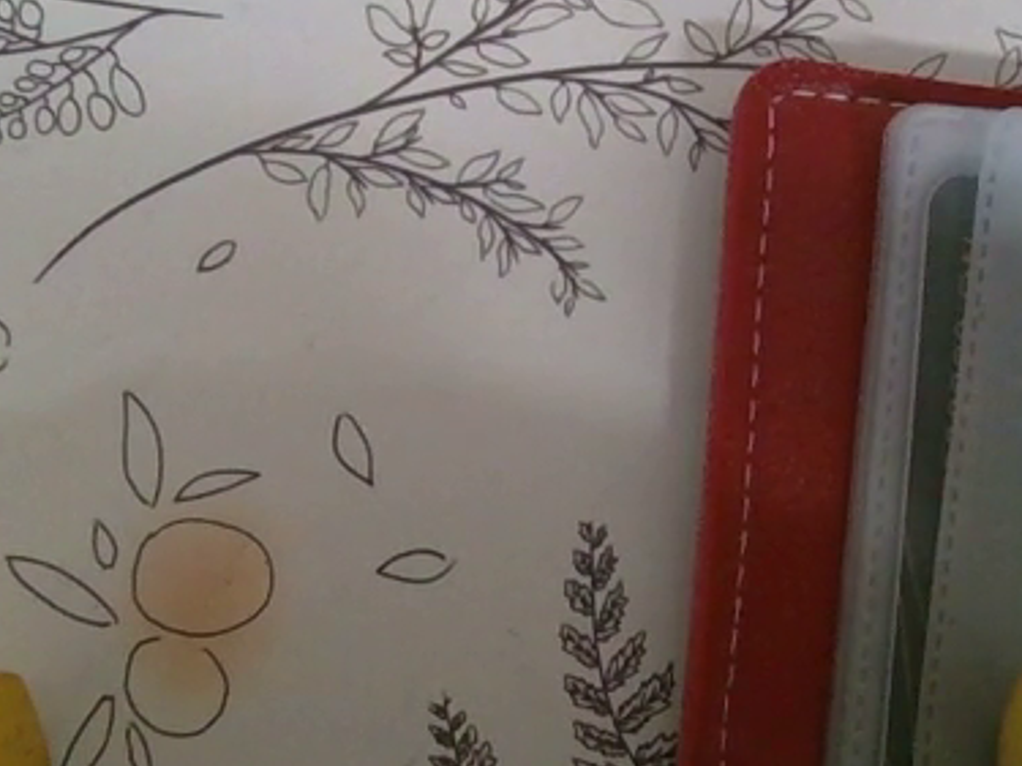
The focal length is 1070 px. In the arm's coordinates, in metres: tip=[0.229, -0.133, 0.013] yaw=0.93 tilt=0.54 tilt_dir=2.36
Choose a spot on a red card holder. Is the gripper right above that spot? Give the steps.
Red card holder: pixel (808, 126)
Where the gripper would land: (556, 699)
Offset right in the image ≈ 0.023 m
Offset up in the image ≈ 0.051 m
Image right, in the arm's axes = (cos(yaw), sin(yaw)) = (cos(0.93), sin(0.93)) = (0.598, 0.802)
Image up, in the arm's axes = (-sin(yaw), cos(yaw)) = (-0.802, 0.598)
Move = offset right · image right + offset up · image up = 0.023 · (0.598, 0.802) + 0.051 · (-0.802, 0.598) = (-0.027, 0.049) m
New position = tip + move = (0.229, -0.133) + (-0.027, 0.049) = (0.202, -0.084) m
Distance to move = √((-0.027)² + 0.049²) = 0.056 m
Lined up (within 0.02 m)? 0.056 ≥ 0.02, so no
